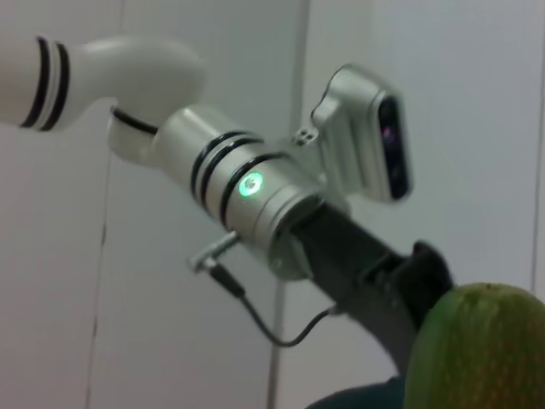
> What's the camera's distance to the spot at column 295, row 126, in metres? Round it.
1.27m
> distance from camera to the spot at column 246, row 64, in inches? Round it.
50in
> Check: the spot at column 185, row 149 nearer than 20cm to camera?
no
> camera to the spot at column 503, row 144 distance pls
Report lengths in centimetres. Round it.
66cm
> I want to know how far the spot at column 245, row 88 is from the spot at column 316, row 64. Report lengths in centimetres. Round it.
16cm
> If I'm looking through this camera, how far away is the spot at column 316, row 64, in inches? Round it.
46in
